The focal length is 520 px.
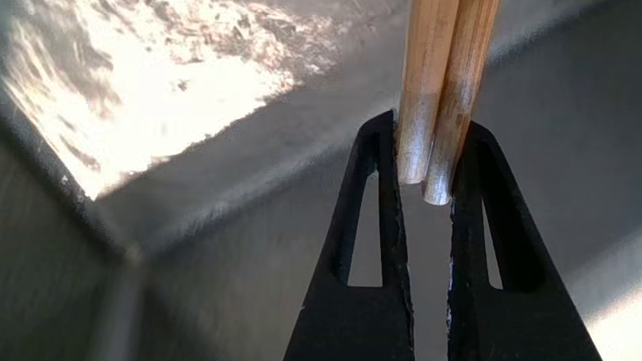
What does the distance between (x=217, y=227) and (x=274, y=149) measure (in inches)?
2.60

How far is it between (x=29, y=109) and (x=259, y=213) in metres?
0.152

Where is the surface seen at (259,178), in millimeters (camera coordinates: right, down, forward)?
(-42, -2, 373)

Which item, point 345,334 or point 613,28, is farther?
point 613,28

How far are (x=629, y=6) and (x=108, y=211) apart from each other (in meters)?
0.377

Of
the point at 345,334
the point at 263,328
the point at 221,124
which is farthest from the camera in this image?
the point at 221,124

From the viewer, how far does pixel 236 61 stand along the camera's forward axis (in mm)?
351

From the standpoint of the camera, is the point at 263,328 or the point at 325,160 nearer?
the point at 263,328

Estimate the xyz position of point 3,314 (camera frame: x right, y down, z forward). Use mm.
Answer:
(-131, 56, 231)

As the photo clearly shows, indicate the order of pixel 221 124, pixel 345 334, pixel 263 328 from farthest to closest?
pixel 221 124 > pixel 263 328 > pixel 345 334

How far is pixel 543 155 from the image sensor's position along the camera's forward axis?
25.4 cm

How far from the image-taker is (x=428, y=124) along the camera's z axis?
10.2 cm

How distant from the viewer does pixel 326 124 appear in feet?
1.227

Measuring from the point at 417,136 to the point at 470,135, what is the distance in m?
0.016

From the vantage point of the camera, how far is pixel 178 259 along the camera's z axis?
353mm

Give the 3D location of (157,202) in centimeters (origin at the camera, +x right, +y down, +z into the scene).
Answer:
(-10.9, 1.5, 36.4)

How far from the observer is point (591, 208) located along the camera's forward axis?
21.2 cm

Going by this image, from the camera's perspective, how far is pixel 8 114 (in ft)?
1.060

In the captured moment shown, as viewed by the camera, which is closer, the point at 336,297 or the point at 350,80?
the point at 336,297

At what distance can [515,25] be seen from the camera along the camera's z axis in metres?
0.362

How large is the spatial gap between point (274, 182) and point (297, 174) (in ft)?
0.057

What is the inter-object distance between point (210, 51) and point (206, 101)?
33 millimetres

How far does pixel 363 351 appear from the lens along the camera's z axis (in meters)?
0.077
